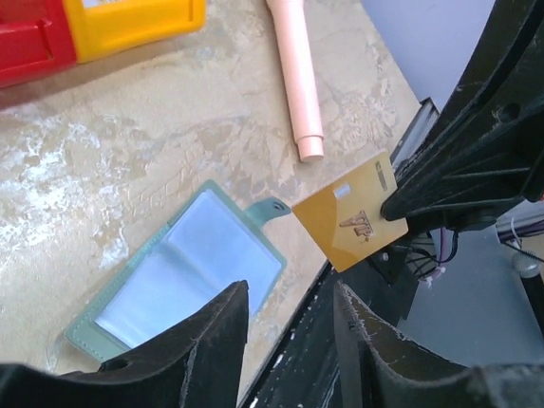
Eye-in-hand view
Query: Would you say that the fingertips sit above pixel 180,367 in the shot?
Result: yes
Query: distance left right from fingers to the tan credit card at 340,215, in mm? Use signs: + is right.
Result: +25
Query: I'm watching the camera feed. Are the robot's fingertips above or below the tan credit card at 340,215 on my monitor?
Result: below
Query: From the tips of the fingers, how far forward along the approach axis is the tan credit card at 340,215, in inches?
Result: 2.3
